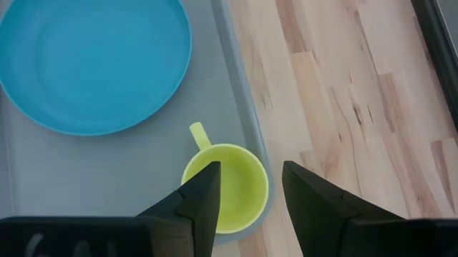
<question>Which of left or right would make the claim 'the handle isn't on the gripper's ___' a lie, judging by the camera view?</question>
<answer>left</answer>
<question>If the robot must leave behind whichever item appears nearer the bottom of the photo, which of the handle or the cup does it take?</question>
<answer>the handle</answer>
